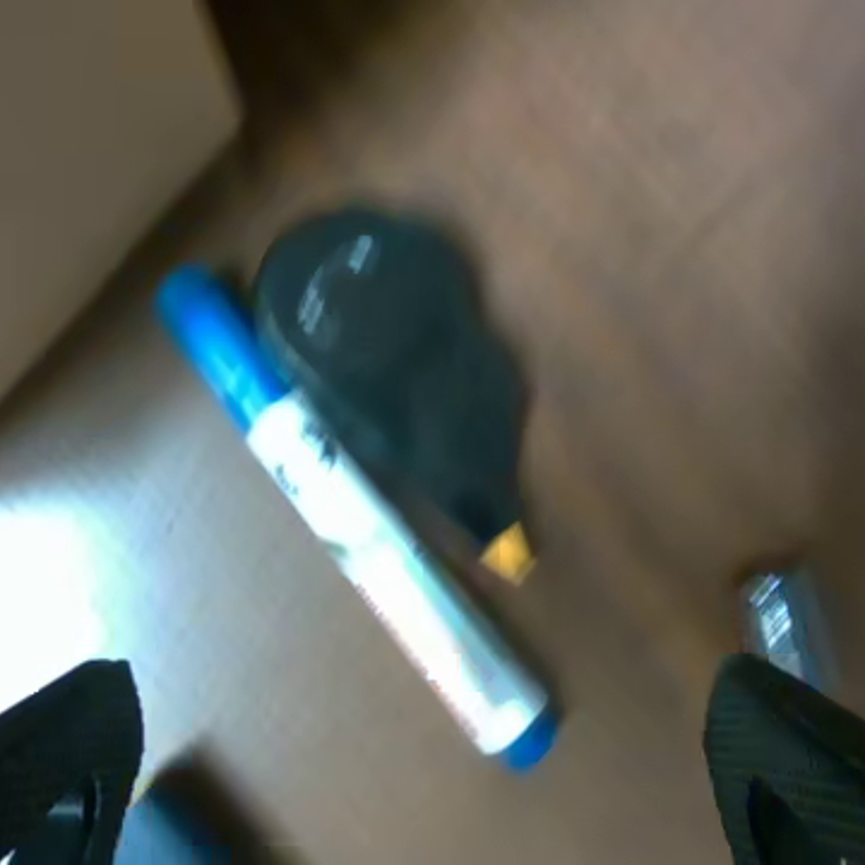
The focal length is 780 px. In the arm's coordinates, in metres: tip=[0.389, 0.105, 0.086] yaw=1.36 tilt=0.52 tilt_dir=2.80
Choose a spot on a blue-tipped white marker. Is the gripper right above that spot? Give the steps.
Blue-tipped white marker: at (496, 698)
Where the gripper would land: (388, 612)
Offset right in the picture ≈ 0.025 m
Offset up in the picture ≈ -0.019 m
Picture right, in the arm's axes = (cos(yaw), sin(yaw)) = (cos(1.36), sin(1.36)) = (0.209, 0.978)
Picture up, in the arm's axes = (-sin(yaw), cos(yaw)) = (-0.978, 0.209)
Move = offset right * picture right + offset up * picture up = 0.025 * (0.209, 0.978) + (-0.019) * (-0.978, 0.209) = (0.024, 0.020) m
Target = tip + move = (0.389, 0.105) + (0.024, 0.020) = (0.413, 0.125) m
Length of the move = sqrt(0.024^2 + 0.020^2) = 0.031 m
Lined up (within 0.02 m)? 0.031 >= 0.02, so no
